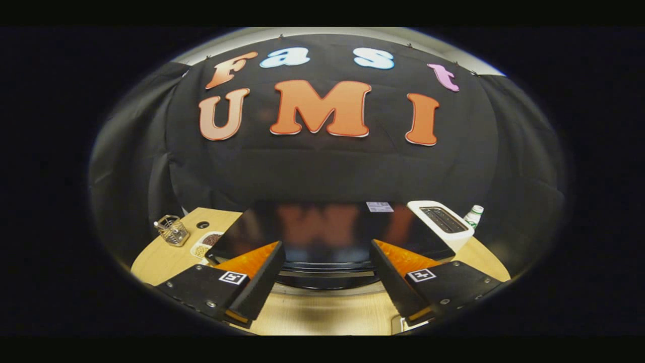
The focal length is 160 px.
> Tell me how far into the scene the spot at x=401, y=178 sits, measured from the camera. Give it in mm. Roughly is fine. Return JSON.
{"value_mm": 675}
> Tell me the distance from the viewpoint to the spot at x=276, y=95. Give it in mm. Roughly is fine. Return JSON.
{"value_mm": 583}
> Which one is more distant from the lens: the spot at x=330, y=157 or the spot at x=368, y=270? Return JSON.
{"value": "spot at x=330, y=157"}
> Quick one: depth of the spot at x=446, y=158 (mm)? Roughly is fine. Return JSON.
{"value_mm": 629}
